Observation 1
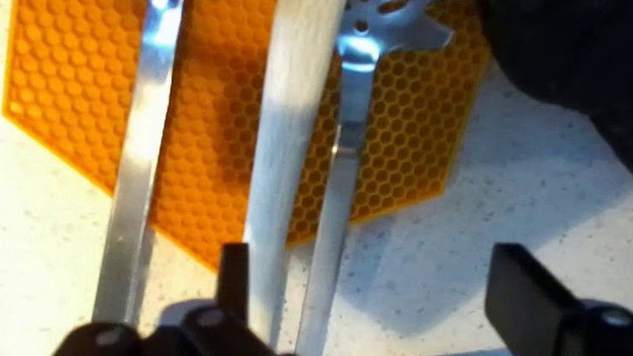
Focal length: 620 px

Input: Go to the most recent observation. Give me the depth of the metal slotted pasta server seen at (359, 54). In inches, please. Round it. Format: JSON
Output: {"result_in": 8}
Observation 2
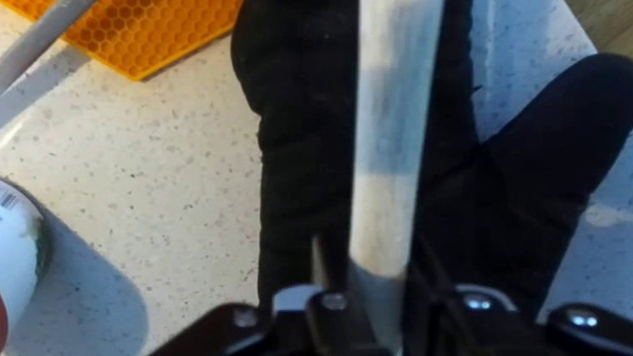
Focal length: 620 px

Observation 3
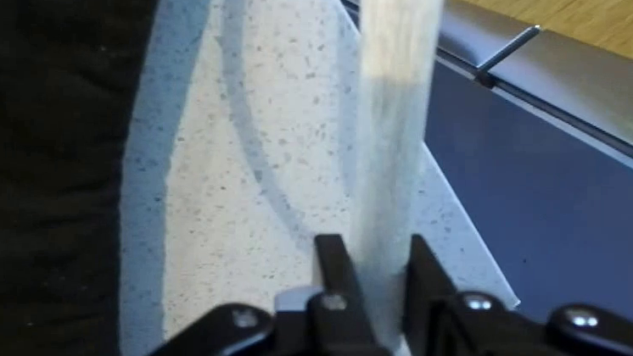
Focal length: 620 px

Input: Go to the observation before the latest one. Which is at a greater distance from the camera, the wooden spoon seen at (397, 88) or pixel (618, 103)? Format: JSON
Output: {"result": "pixel (618, 103)"}
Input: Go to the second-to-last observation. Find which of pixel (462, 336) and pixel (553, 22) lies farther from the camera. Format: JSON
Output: {"result": "pixel (553, 22)"}
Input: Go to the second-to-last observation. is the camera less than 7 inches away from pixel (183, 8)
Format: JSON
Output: {"result": false}
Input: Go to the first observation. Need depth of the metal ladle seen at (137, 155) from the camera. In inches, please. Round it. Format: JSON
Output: {"result_in": 8}
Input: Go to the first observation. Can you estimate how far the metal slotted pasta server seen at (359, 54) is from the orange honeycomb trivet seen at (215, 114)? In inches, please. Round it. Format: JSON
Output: {"result_in": 2}
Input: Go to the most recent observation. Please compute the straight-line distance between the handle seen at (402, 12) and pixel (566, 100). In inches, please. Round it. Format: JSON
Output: {"result_in": 18}
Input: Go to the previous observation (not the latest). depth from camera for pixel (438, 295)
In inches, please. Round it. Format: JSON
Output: {"result_in": 5}
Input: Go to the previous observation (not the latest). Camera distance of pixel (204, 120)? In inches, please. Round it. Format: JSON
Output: {"result_in": 12}
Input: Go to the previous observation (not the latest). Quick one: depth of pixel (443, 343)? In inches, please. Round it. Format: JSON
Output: {"result_in": 5}
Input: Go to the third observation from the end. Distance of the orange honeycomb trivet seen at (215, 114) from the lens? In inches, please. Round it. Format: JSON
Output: {"result_in": 9}
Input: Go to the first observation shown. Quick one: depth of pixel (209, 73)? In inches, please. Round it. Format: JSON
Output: {"result_in": 8}
